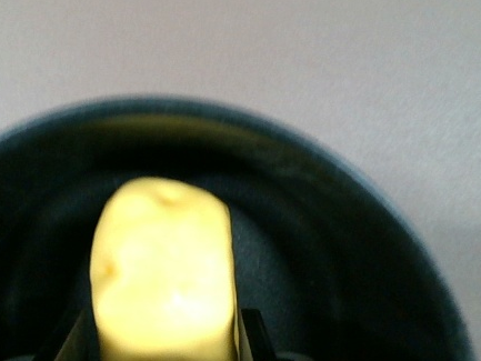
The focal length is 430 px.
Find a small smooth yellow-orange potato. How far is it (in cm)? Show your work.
Location: (163, 296)
Endpoints: (93, 309), (235, 299)
Size in the image = √((235 - 93)² + (309 - 299)²) = 142 px
Physical size ≈ 4.3 cm
Distance = focal length × physical size / size in the image = 430 × 4.3 / 142 = 13.0 cm
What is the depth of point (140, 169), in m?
0.193
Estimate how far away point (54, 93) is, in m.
0.207
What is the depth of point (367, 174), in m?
0.194
